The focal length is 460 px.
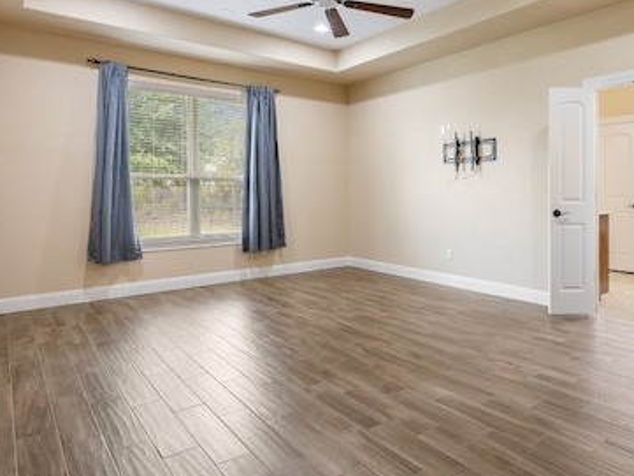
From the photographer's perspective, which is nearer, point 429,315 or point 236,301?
point 429,315

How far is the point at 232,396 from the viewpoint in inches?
119

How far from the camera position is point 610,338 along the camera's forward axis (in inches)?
141

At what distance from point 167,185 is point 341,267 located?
282cm

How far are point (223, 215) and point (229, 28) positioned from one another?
246cm

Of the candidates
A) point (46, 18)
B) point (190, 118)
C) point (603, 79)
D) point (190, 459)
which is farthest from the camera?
point (190, 118)

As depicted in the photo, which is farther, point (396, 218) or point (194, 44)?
point (396, 218)

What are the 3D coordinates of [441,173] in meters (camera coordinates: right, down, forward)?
(1.65, -0.86, 5.88)

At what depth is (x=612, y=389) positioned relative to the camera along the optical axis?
2690 millimetres

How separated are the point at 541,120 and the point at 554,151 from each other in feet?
1.71

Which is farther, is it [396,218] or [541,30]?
[396,218]

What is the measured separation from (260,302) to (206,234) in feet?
5.52

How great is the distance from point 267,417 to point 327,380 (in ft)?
1.80

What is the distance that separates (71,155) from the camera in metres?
5.63

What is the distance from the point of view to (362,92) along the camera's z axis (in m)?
7.17

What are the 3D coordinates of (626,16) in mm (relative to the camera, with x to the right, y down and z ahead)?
(2832, -2030, 3678)

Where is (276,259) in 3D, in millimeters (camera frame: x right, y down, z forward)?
(-532, 275, 7058)

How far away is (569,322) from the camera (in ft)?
13.3

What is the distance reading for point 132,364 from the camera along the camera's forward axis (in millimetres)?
3679

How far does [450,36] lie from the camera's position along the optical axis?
485 centimetres

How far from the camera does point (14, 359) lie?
395cm

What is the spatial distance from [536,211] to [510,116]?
1.12 meters

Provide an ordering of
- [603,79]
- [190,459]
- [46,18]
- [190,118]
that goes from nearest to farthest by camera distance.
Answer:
[190,459], [603,79], [46,18], [190,118]
